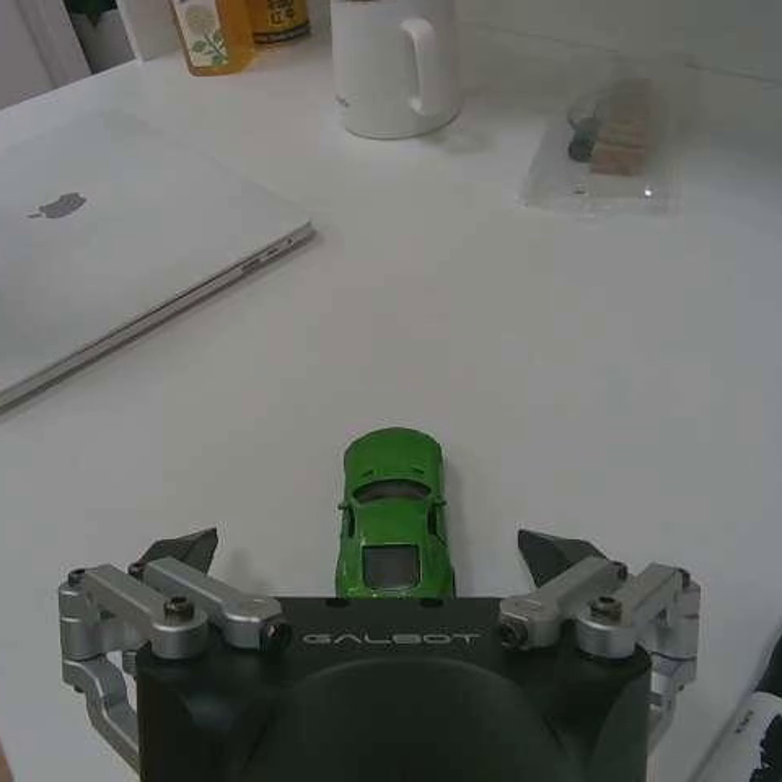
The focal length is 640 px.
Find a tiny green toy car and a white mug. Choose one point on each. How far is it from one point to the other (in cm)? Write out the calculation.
Tiny green toy car: at (395, 554), depth ≈ 19.2 cm
White mug: at (398, 85), depth ≈ 40.4 cm
Gap across the image ≈ 24.8 cm
Depth gap = 40.4 - 19.2 = 21.2 cm
Straight-line distance = √(gap across the image² + depth gap²) = √(24.8² + 21.2²) = 32.6 cm
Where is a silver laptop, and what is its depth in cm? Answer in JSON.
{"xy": [43, 253], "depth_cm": 37.2}
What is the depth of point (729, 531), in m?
0.203
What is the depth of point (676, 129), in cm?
38.0
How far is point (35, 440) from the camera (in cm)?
27.8
